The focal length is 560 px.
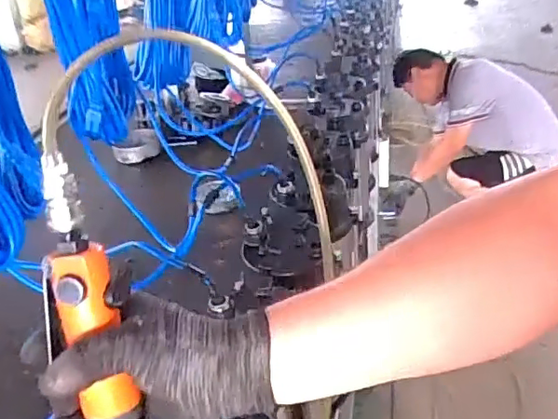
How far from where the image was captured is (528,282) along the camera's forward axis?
380mm

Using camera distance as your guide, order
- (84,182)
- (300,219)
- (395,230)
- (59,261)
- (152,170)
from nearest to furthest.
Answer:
(59,261), (300,219), (84,182), (152,170), (395,230)

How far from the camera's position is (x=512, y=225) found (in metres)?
0.388

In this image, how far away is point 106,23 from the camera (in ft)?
2.671

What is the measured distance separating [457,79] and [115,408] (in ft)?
6.710

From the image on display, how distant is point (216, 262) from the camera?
111.5cm

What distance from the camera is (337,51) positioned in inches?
55.41

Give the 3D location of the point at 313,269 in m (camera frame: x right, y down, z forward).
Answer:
(0.040, 0.070, 0.671)

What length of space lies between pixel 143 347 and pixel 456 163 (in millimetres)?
2012

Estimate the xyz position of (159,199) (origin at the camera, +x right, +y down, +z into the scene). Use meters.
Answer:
(-0.364, -0.031, 1.702)

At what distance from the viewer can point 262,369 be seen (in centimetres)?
37.5

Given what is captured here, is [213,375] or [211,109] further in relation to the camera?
[211,109]

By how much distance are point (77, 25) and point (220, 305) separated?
1.617ft

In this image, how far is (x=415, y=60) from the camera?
2.407 meters

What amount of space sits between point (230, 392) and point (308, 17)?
6.438 ft

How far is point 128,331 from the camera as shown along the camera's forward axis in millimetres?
359

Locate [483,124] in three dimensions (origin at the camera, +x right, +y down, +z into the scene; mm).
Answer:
(783, -329, 2174)

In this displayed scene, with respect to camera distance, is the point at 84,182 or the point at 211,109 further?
the point at 211,109

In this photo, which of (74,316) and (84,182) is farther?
(84,182)

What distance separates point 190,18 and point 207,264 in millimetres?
594

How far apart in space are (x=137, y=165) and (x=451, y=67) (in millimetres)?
1311

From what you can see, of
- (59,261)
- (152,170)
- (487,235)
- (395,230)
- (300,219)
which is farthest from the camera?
(395,230)

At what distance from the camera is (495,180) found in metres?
2.230
